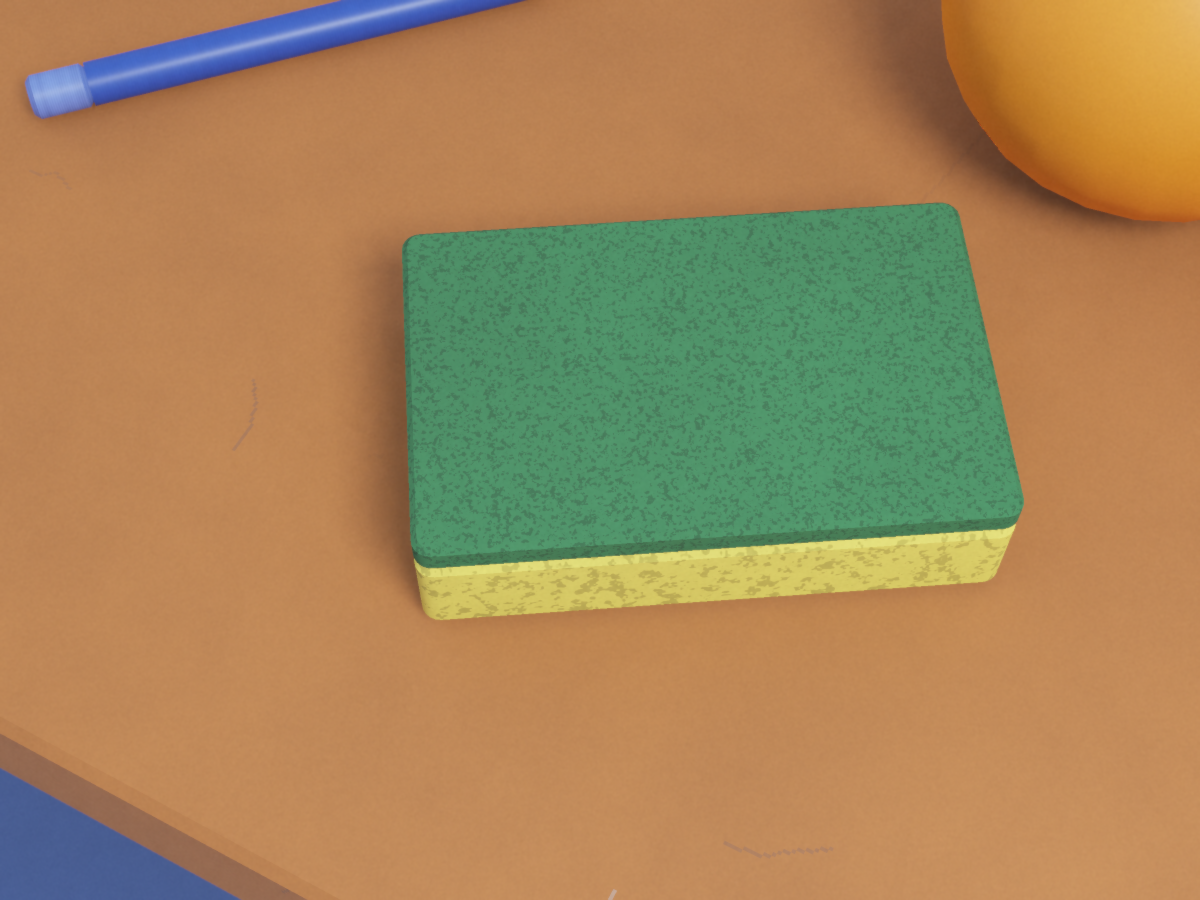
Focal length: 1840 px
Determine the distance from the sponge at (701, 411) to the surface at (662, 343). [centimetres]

Roughly 1.5 cm in a straight line.

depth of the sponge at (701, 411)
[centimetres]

29.8 cm or so.

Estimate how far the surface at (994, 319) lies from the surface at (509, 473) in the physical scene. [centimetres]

It comes to 10.3 cm.

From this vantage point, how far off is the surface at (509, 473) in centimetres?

It's about 29.2 cm away.

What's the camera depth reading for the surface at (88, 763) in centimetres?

Approximately 29.4 cm.

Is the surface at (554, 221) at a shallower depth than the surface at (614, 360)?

no

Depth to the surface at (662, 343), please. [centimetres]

Roughly 30.5 cm from the viewpoint.

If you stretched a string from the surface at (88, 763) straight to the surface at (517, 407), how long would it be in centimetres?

Just about 8.9 cm.

